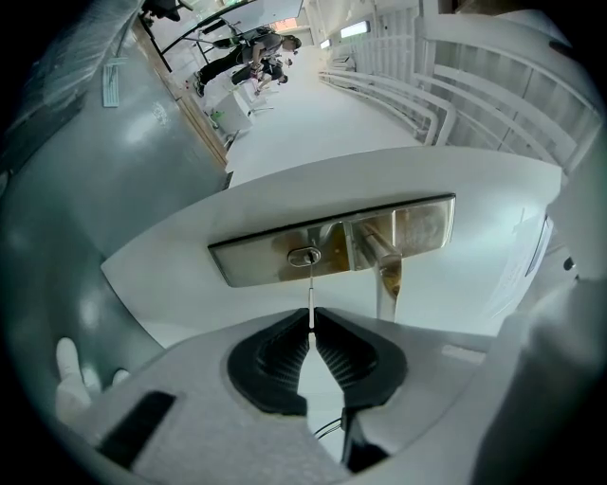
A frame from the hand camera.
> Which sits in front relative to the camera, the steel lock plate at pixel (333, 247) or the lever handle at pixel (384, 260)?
The closer one is the lever handle.
